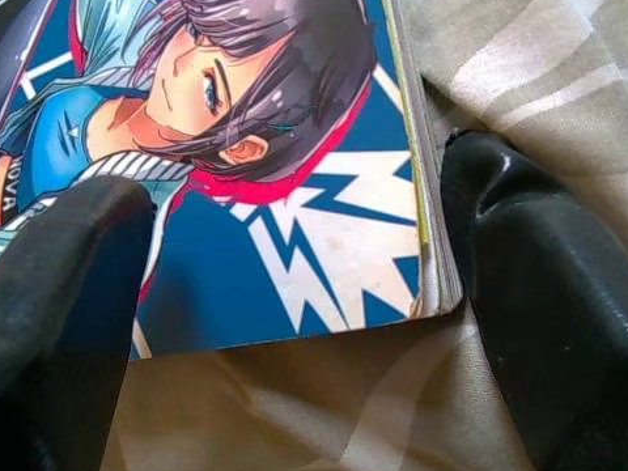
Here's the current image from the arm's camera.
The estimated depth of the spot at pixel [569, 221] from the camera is 7 centimetres.
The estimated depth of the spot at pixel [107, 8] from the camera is 13 centimetres.
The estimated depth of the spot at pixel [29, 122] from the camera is 14 centimetres.
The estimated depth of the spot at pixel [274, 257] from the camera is 10 centimetres.
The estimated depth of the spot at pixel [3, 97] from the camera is 14 centimetres.
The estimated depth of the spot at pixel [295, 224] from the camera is 10 centimetres.
